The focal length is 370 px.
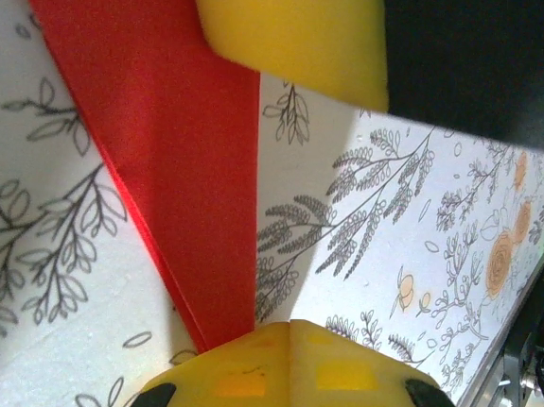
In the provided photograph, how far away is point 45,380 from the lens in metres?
0.06

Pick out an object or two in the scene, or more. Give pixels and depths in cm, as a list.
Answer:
- narrow wedge [185, 169]: 7.1 cm

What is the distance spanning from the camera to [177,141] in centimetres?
6.9

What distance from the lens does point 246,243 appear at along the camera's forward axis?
0.08 metres

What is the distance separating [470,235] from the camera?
17.3 centimetres

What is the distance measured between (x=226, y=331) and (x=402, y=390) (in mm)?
39

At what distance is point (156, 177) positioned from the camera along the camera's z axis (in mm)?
67

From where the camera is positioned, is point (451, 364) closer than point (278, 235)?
No

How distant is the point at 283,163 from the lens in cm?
8.9

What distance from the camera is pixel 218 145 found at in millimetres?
74

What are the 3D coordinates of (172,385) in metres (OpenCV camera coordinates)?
(-0.017, 0.032, 0.064)

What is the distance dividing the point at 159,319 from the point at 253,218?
2.8 centimetres

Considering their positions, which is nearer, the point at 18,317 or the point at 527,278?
the point at 18,317

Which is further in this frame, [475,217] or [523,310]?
[523,310]

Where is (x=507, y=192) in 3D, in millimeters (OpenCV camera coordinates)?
(131, -6, 199)

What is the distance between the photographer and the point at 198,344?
7.9cm

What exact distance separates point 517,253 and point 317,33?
24.4cm

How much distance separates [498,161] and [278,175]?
0.489 feet
